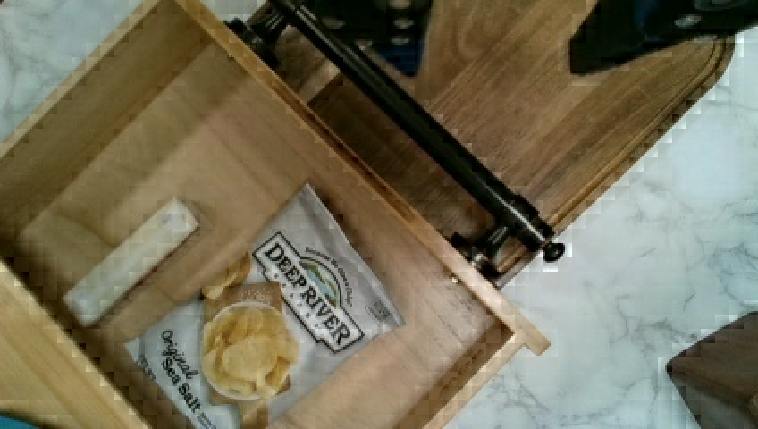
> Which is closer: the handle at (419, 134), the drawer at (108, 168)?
handle
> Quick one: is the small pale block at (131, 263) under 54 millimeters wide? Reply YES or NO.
YES
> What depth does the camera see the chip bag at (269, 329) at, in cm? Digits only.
39.9
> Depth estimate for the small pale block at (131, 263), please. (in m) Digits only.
0.419
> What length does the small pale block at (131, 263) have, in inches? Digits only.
4.6
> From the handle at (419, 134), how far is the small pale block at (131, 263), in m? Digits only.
0.238
